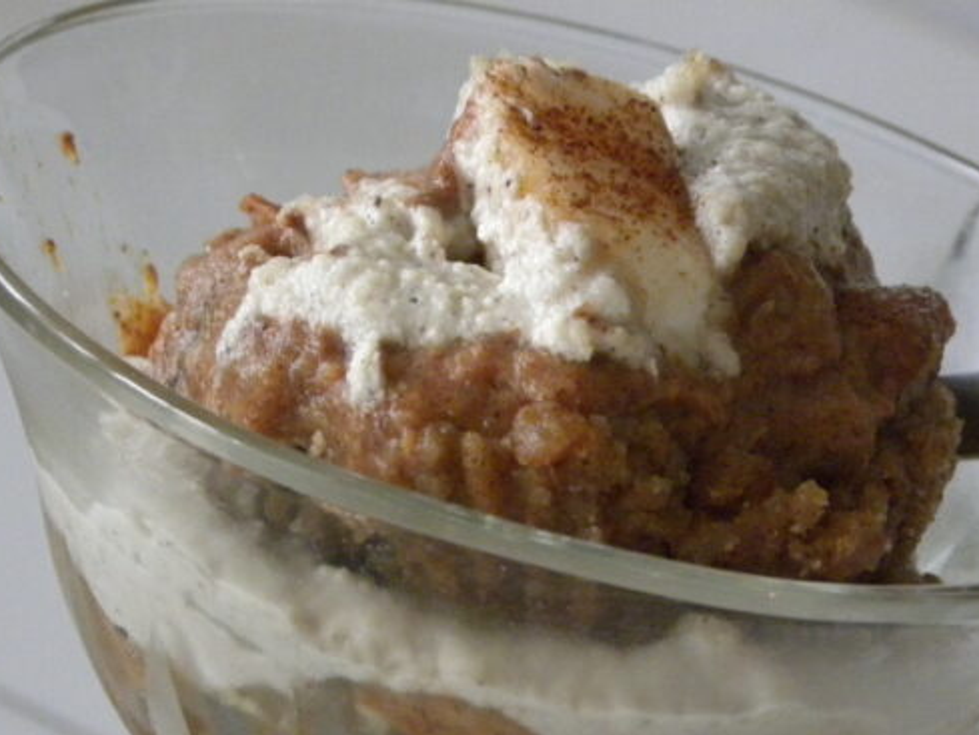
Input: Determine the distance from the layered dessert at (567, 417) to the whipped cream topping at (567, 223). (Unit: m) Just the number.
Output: 0.017
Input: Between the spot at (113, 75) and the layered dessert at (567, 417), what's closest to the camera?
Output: layered dessert at (567, 417)
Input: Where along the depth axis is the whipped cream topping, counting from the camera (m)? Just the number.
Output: 0.266
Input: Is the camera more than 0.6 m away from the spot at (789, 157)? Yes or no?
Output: No
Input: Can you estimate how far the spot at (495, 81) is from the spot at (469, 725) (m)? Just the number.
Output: 0.057
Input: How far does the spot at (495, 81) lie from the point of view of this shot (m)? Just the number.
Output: 0.279
